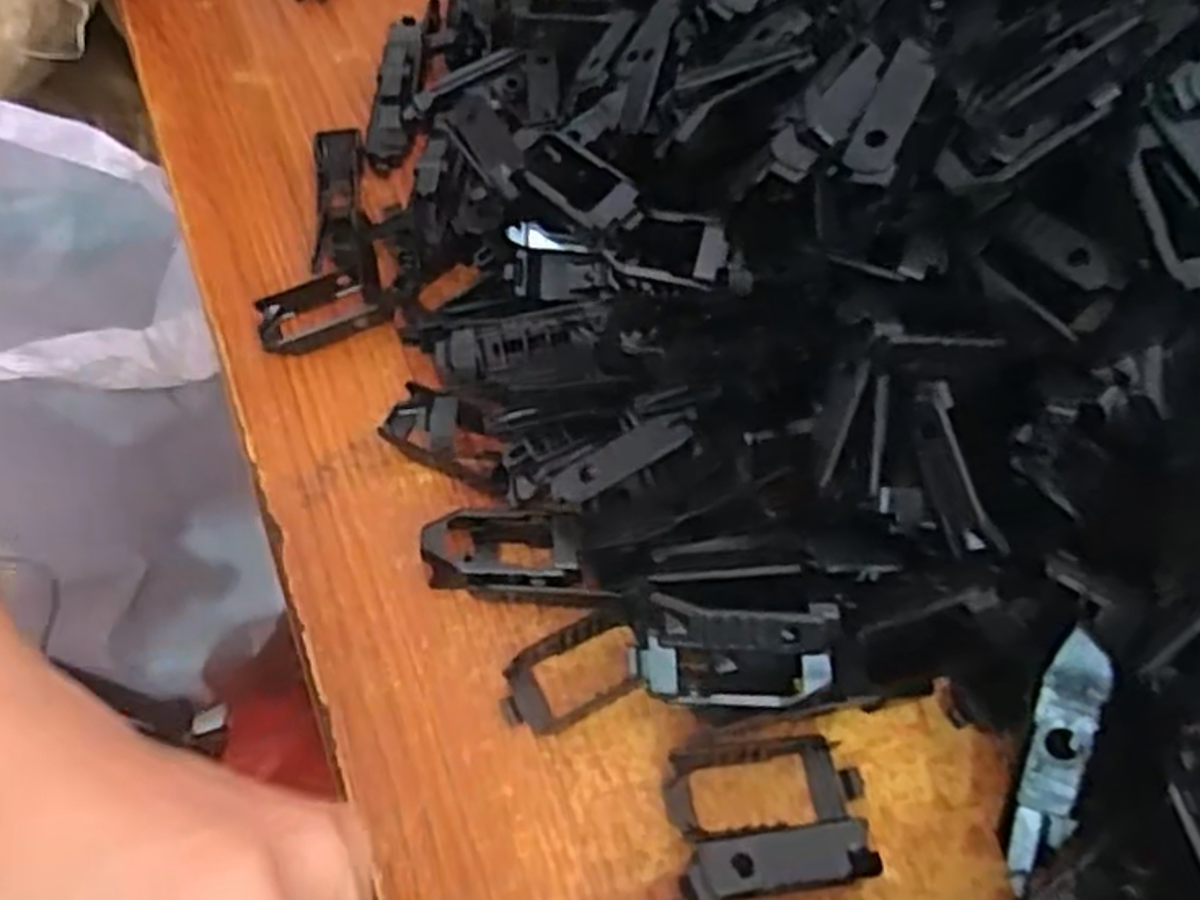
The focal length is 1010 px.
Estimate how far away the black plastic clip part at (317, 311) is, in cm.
36.2
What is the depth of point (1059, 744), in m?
0.24
